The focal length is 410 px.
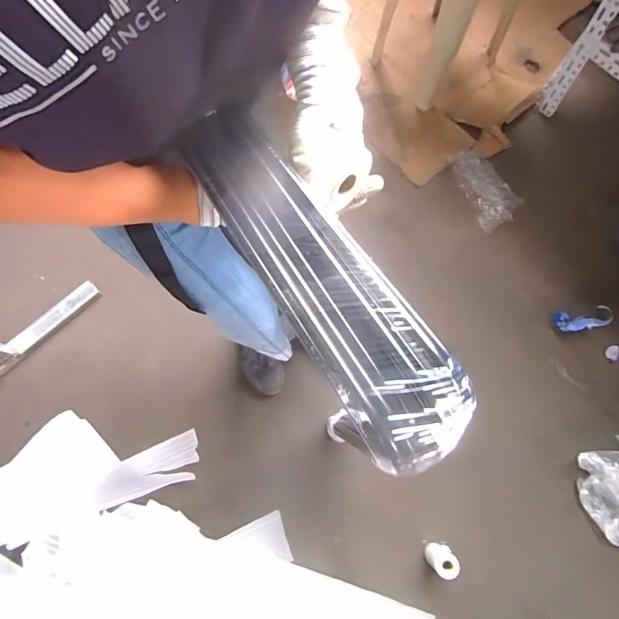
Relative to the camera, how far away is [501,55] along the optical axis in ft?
4.686

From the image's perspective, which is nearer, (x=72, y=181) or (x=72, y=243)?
(x=72, y=181)

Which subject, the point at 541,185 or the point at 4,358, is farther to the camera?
the point at 541,185

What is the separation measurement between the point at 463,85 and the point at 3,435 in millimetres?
1749

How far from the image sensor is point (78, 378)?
3.641 feet

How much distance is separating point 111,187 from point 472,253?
1.119 meters

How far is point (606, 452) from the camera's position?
3.305ft

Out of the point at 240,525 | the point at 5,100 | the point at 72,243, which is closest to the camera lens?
the point at 5,100

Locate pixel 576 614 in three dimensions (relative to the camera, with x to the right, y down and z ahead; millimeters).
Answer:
(613, 702, 945)

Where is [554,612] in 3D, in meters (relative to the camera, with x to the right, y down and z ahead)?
(0.565, 0.699, 0.949)

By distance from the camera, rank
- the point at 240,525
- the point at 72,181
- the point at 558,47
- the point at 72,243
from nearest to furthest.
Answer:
1. the point at 72,181
2. the point at 240,525
3. the point at 72,243
4. the point at 558,47

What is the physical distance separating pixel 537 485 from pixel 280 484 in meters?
0.646

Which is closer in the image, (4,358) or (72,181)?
(72,181)

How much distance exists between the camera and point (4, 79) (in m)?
0.178

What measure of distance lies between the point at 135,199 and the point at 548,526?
1.168 m

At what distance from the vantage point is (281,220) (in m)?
0.322

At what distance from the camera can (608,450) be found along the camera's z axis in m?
1.009

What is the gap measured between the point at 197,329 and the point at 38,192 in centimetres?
80.6

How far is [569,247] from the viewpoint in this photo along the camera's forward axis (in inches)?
49.51

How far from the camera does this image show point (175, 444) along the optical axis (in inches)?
41.09

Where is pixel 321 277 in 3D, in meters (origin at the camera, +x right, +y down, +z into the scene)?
(0.009, -0.024, 0.309)

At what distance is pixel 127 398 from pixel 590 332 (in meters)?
1.280

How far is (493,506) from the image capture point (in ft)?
3.364
